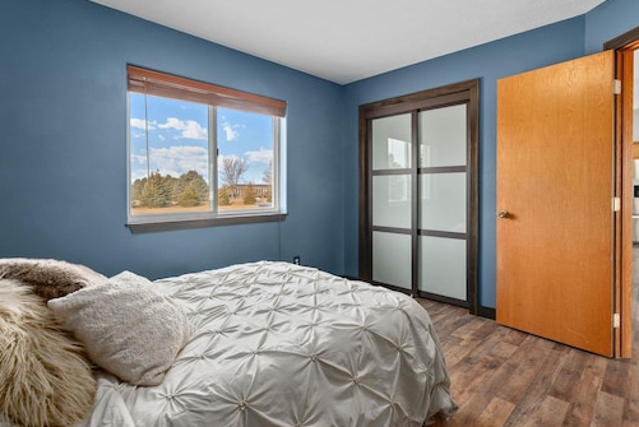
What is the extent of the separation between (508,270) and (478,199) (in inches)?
27.1

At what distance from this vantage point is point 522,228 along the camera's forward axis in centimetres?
273

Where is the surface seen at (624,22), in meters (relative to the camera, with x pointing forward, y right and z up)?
(2.11, 2.03, 1.28)

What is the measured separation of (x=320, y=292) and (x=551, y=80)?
2.39 meters

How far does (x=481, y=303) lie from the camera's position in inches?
124

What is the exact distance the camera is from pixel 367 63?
11.4 ft

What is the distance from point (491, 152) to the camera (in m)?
3.02

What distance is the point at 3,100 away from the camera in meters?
2.10

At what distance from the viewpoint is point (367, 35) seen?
112 inches

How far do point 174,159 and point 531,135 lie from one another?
2.96m

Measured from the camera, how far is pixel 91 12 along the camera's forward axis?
235 cm

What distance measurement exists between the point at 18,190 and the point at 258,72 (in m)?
2.15

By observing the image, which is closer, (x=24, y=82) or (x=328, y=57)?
(x=24, y=82)

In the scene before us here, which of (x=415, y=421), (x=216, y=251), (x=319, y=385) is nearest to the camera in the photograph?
(x=319, y=385)

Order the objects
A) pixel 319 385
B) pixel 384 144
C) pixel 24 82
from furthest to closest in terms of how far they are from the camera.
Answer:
pixel 384 144
pixel 24 82
pixel 319 385

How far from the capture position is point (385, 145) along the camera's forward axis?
3922mm

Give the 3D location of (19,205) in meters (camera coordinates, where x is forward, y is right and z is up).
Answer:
(2.19, -1.90, 0.06)

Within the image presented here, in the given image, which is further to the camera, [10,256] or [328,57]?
[328,57]

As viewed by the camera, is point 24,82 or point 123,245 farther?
point 123,245

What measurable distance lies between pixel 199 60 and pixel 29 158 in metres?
1.46

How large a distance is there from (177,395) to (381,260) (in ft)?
10.8

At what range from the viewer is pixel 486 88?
9.87 feet

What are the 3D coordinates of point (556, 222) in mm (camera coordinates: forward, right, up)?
(2519, 1820, -63)
